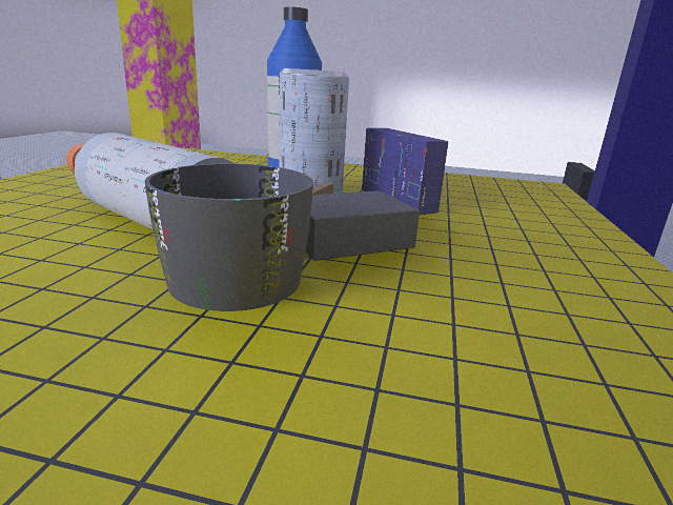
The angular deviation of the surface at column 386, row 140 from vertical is 0 deg.
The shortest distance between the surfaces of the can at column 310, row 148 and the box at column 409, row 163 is 3.2 centimetres.
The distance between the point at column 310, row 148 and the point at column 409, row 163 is 9.4 centimetres.
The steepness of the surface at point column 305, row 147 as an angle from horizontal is 90 deg.
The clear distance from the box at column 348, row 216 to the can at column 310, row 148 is 7.3 centimetres.
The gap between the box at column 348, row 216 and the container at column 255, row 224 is 1.4 centimetres.
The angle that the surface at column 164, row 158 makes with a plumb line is 63 deg.
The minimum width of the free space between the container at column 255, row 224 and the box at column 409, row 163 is 16.4 centimetres.
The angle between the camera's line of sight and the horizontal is 22 deg.
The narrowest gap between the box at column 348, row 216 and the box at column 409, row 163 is 5.4 centimetres.
